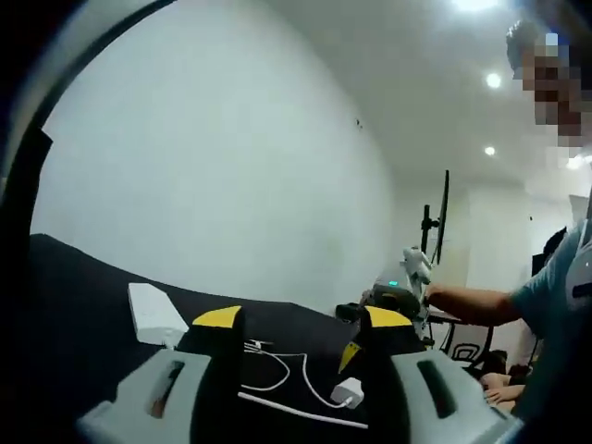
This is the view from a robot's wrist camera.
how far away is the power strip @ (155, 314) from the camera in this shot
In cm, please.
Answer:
Around 23.2 cm.
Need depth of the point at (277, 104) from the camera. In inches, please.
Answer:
The depth is 33.9 in.
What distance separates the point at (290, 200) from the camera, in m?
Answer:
Its depth is about 0.968 m.
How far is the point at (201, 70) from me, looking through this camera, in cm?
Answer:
It's about 54.0 cm away.
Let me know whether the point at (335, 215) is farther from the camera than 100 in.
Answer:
nope
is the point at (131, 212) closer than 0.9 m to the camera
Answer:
yep
